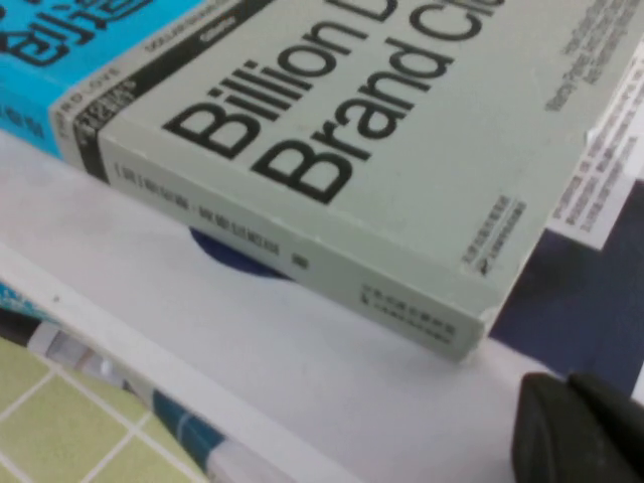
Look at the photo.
Of the surface at (444,92) and the surface at (61,457), the more remote from the camera is the surface at (61,457).
The image puts the surface at (172,15) at a depth of 19.0 centimeters.
The camera sees the surface at (558,162) at a depth of 15.1 centimeters.
Measured point to point, the surface at (577,99) and the surface at (61,457) are 24.0 centimeters apart.
